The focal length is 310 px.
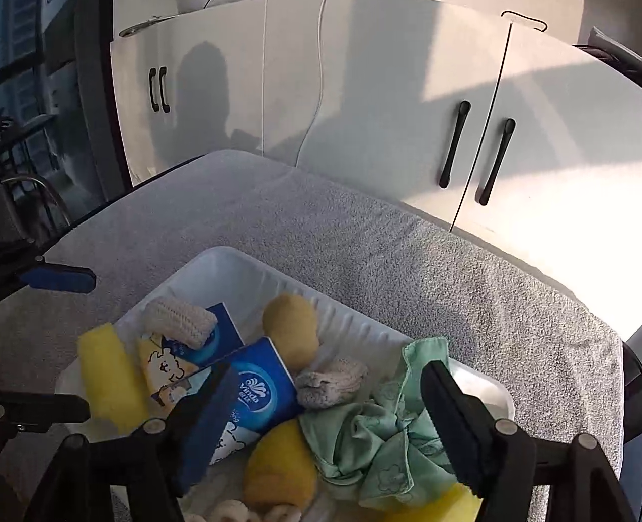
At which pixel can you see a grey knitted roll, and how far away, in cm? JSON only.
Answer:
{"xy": [333, 381], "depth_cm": 16.9}

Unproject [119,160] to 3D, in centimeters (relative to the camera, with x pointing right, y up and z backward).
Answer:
(-80.8, 41.8, -100.3)

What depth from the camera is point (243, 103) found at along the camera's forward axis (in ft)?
1.776

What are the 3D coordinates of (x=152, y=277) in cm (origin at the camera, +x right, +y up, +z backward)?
(-16.5, -1.3, -27.0)

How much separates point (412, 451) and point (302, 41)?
531 mm

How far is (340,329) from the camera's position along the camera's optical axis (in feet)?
0.731

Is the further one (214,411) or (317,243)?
(317,243)

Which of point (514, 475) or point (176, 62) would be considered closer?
point (514, 475)

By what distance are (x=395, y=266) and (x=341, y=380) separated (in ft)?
0.523

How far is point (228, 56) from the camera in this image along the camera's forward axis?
0.492 m

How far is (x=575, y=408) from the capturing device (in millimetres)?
180

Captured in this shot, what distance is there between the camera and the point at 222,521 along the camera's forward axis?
0.098 metres

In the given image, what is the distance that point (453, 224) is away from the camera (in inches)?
17.19

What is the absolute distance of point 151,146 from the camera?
82.7cm

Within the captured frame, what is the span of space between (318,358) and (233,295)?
3.68 inches

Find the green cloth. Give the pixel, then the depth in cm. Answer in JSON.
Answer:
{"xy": [378, 444], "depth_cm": 12.8}

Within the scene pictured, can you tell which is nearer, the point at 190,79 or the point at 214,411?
the point at 214,411

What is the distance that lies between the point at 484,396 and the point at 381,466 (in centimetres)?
10.3

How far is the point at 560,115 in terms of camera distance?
10.24 inches
